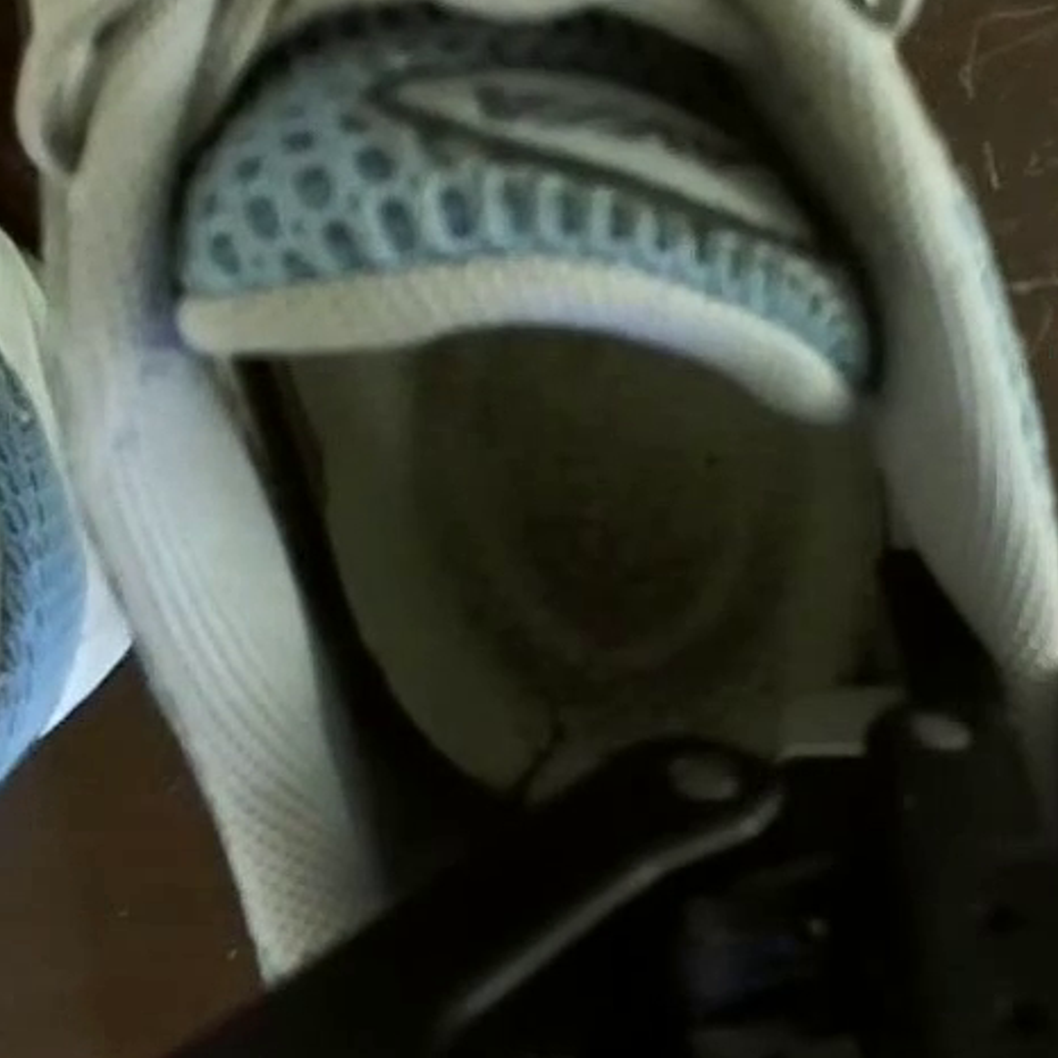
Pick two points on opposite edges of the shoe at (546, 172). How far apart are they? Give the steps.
Actual span ≈ 6.6 cm
Opposite edges: (57, 322), (900, 64)
Apparent span = sqrt((900 - 57)^2 + (322 - 64)^2) = 882 px
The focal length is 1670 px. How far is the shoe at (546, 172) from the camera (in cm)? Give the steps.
Distance = focal length * actual span / apparent span = 1670 * 6.6 / 882 = 12.5 cm
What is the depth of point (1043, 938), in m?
0.096
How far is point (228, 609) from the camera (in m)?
0.131
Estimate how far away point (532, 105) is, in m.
0.124
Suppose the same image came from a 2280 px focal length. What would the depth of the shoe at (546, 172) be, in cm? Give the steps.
Distance = focal length * actual span / apparent span = 2280 * 6.6 / 882 = 17.1 cm
